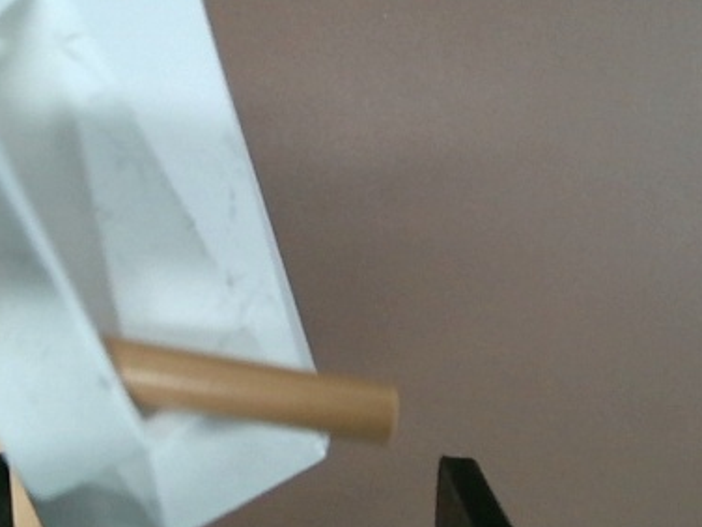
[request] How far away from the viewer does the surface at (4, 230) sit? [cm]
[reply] Estimated at 10.3 cm.
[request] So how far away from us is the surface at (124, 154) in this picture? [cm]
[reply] It's 12.0 cm away.
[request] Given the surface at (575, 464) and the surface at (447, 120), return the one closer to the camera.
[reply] The surface at (447, 120) is in front.
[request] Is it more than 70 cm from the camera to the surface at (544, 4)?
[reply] No.
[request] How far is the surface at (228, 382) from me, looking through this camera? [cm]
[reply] The camera is 11.4 cm from the surface at (228, 382).
